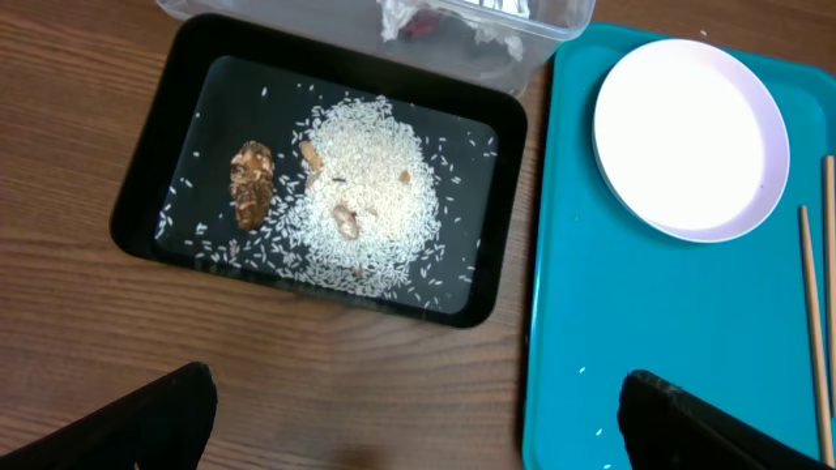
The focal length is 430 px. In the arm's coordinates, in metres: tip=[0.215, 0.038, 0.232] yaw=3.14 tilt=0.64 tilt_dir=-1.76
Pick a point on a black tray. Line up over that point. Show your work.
Black tray: at (233, 59)
Where the gripper would land: (375, 330)
Gap right in the image ≈ -0.121 m
Gap up in the image ≈ 0.216 m
Image right, in the arm's axes = (cos(yaw), sin(yaw)) = (cos(3.14), sin(3.14)) = (-1.000, 0.002)
Image up, in the arm's axes = (-sin(yaw), cos(yaw)) = (-0.002, -1.000)
Move = gap right * image right + gap up * image up = -0.121 * (-1.000, 0.002) + 0.216 * (-0.002, -1.000) = (0.121, -0.216) m
Target = tip + move = (0.215, 0.038) + (0.121, -0.216) = (0.336, -0.178) m
Length of the move = sqrt(0.121^2 + (-0.216)^2) = 0.248 m
Lined up before moving (within 0.02 m)? 0.248 >= 0.02, so no
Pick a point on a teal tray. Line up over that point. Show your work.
Teal tray: at (660, 304)
Where the gripper would land: (375, 330)
Gap right in the image ≈ 0.243 m
Gap up in the image ≈ 0.020 m
Image right, in the arm's axes = (cos(yaw), sin(yaw)) = (cos(3.14), sin(3.14)) = (-1.000, 0.002)
Image up, in the arm's axes = (-sin(yaw), cos(yaw)) = (-0.002, -1.000)
Move = gap right * image right + gap up * image up = 0.243 * (-1.000, 0.002) + 0.020 * (-0.002, -1.000) = (-0.243, -0.020) m
Target = tip + move = (0.215, 0.038) + (-0.243, -0.020) = (-0.028, 0.018) m
Length of the move = sqrt((-0.243)^2 + (-0.020)^2) = 0.244 m
Lined up before moving (within 0.02 m)? 0.244 >= 0.02, so no
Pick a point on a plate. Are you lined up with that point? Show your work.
Plate: at (692, 142)
Where the gripper would land: (375, 330)
Gap right in the image ≈ 0.286 m
Gap up in the image ≈ 0.168 m
Image right, in the arm's axes = (cos(yaw), sin(yaw)) = (cos(3.14), sin(3.14)) = (-1.000, 0.002)
Image up, in the arm's axes = (-sin(yaw), cos(yaw)) = (-0.002, -1.000)
Move = gap right * image right + gap up * image up = 0.286 * (-1.000, 0.002) + 0.168 * (-0.002, -1.000) = (-0.286, -0.167) m
Target = tip + move = (0.215, 0.038) + (-0.286, -0.167) = (-0.071, -0.129) m
Length of the move = sqrt((-0.286)^2 + (-0.167)^2) = 0.331 m
Lined up (within 0.02 m)? 0.331 >= 0.02, so no
